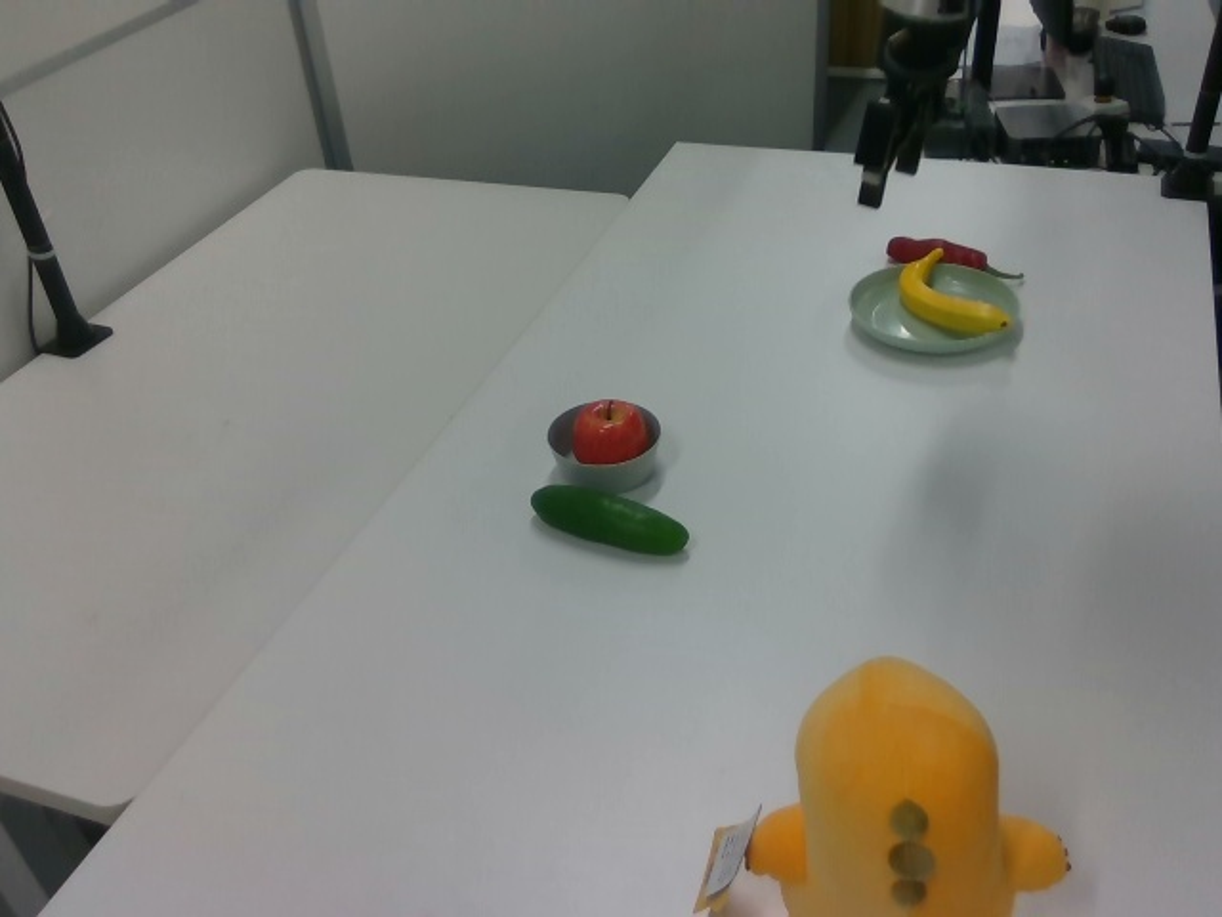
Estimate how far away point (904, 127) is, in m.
1.05
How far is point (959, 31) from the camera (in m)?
1.00
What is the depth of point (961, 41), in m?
1.01
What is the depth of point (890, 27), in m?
1.01
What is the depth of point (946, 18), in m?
0.98
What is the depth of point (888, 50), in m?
1.02
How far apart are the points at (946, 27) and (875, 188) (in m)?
0.15
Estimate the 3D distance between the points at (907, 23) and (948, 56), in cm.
4.6
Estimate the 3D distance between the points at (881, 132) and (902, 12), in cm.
10.1
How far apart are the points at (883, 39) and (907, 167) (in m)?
0.16
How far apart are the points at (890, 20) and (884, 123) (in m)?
0.09
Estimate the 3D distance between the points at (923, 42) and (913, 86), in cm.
4.2
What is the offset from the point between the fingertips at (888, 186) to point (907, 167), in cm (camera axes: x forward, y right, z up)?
2.6, 2.5, 2.5
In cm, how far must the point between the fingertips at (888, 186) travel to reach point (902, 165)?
4.4
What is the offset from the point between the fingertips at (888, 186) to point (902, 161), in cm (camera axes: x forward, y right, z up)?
2.6, 1.9, 3.1
